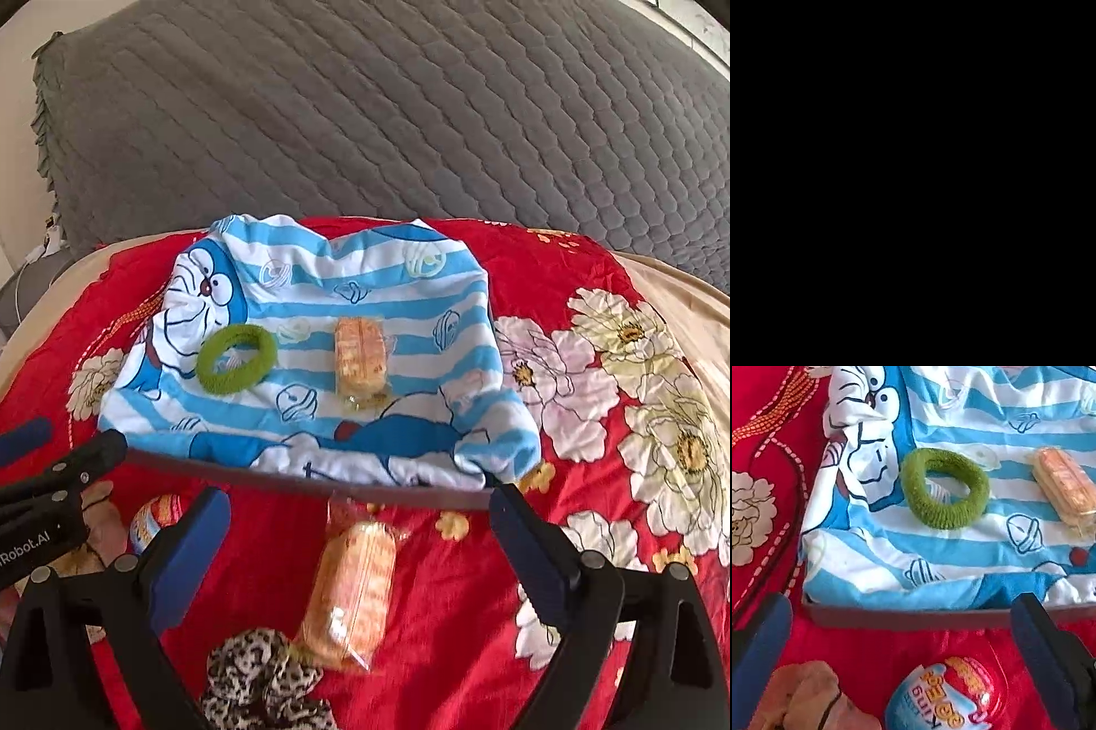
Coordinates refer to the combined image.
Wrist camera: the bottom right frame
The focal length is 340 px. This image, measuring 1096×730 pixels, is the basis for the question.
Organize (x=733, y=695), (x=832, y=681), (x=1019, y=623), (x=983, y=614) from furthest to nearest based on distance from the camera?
(x=983, y=614) → (x=832, y=681) → (x=1019, y=623) → (x=733, y=695)

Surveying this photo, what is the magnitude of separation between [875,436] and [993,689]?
182 millimetres

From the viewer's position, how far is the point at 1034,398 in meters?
0.288

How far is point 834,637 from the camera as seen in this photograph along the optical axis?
209 mm

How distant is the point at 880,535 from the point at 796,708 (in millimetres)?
129

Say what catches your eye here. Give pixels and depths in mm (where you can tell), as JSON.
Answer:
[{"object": "green hair ring", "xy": [946, 489]}, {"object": "egg-shaped toy pack", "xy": [946, 702], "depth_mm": 161}, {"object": "flat tray", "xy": [943, 617], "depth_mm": 192}, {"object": "wrapped snack", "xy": [1067, 487], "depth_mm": 253}, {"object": "cartoon-printed blue striped cloth", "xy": [1020, 459], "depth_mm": 301}]

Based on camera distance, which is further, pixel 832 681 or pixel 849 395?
pixel 849 395

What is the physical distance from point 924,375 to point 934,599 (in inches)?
7.65

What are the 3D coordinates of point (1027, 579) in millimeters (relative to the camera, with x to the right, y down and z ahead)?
(68, 20, 199)

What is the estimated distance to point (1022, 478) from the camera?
0.288m

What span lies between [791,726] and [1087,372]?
366 millimetres

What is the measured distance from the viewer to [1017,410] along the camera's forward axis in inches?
11.60

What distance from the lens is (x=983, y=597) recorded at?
191 mm

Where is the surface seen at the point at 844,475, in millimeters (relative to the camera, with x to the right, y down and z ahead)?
(-48, -50, 230)

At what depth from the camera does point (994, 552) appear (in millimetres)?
247

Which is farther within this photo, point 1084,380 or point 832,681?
point 1084,380

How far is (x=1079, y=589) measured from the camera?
0.201 m

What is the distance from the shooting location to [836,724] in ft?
0.488
